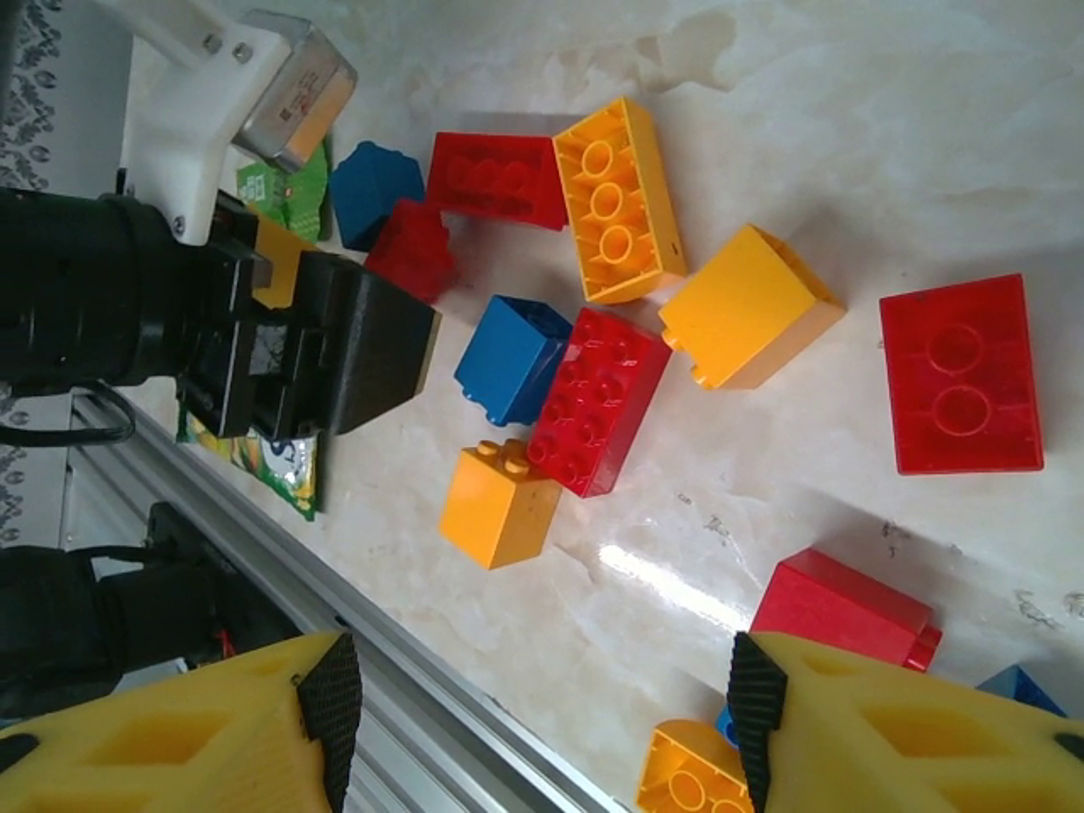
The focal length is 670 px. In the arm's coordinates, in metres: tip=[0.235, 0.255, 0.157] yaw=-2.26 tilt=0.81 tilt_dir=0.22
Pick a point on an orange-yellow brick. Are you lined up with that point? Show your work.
Orange-yellow brick: at (502, 503)
Going straight down, the gripper lands at: (844, 528)
Offset right in the picture: about -0.114 m
Offset up in the picture: about 0.003 m
Picture right, in the arm's axes = (cos(yaw), sin(yaw)) = (cos(-2.26), sin(-2.26)) = (-0.636, -0.772)
Picture up, in the arm's axes = (-sin(yaw), cos(yaw)) = (0.772, -0.636)
Move = offset right * picture right + offset up * picture up = -0.114 * (-0.636, -0.772) + 0.003 * (0.772, -0.636) = (0.075, 0.086) m
New position = tip + move = (0.235, 0.255) + (0.075, 0.086) = (0.310, 0.341) m
Length of the move = sqrt(0.075^2 + 0.086^2) = 0.114 m
Lined up (within 0.02 m)? 0.114 >= 0.02, so no
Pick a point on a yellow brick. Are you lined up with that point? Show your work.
Yellow brick: at (751, 312)
Going straight down, the gripper lands at: (844, 528)
Offset right in the picture: about -0.016 m
Offset up in the picture: about 0.065 m
Picture right, in the arm's axes = (cos(yaw), sin(yaw)) = (cos(-2.26), sin(-2.26)) = (-0.636, -0.772)
Picture up, in the arm's axes = (-sin(yaw), cos(yaw)) = (0.772, -0.636)
Move = offset right * picture right + offset up * picture up = -0.016 * (-0.636, -0.772) + 0.065 * (0.772, -0.636) = (0.060, -0.029) m
New position = tip + move = (0.235, 0.255) + (0.060, -0.029) = (0.295, 0.226) m
Length of the move = sqrt(0.060^2 + (-0.029)^2) = 0.067 m
Lined up (within 0.02 m)? 0.067 >= 0.02, so no
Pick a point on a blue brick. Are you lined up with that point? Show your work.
Blue brick: at (505, 371)
Going straight down, the gripper lands at: (844, 528)
Offset right in the picture: about -0.110 m
Offset up in the picture: about 0.053 m
Picture right, in the arm's axes = (cos(yaw), sin(yaw)) = (cos(-2.26), sin(-2.26)) = (-0.636, -0.772)
Picture up, in the arm's axes = (-sin(yaw), cos(yaw)) = (0.772, -0.636)
Move = offset right * picture right + offset up * picture up = -0.110 * (-0.636, -0.772) + 0.053 * (0.772, -0.636) = (0.111, 0.051) m
New position = tip + move = (0.235, 0.255) + (0.111, 0.051) = (0.346, 0.306) m
Length of the move = sqrt(0.111^2 + 0.051^2) = 0.122 m
Lined up (within 0.02 m)? 0.122 >= 0.02, so no
